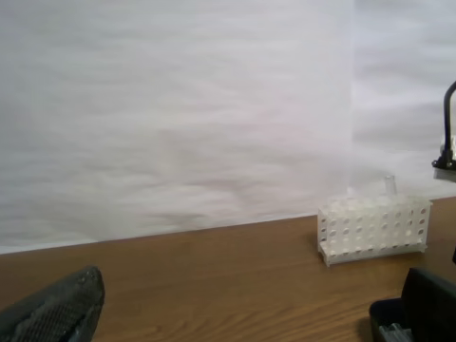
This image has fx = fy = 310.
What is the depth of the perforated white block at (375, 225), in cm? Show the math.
Real size ≈ 18.8 cm
Edge pixels: (317, 234), (429, 217)
Size in the image = √((429 - 317)² + (234 - 217)²) = 113 px
Depth = focal length · real size / size in the image = 310 · 18.8 / 113 = 51.6 cm
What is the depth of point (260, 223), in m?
0.677
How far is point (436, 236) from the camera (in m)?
0.575
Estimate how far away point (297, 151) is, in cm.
63.6
